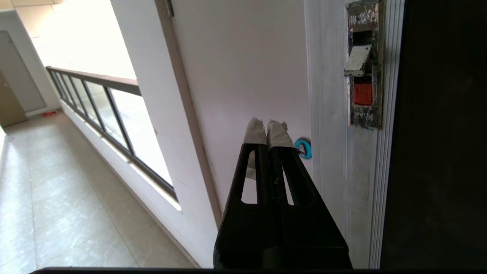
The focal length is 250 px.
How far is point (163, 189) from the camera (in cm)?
166.2
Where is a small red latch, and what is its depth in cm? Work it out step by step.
Location: (363, 93)
Opposite edges: (363, 83), (363, 105)
Size in pixels = 105 − 83 = 22 px
True size ≈ 1.5 cm
Distance = focal length × true size / size in pixels = 250 × 1.5 / 22 = 17.0 cm
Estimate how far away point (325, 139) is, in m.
0.198
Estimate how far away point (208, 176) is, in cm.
95.6
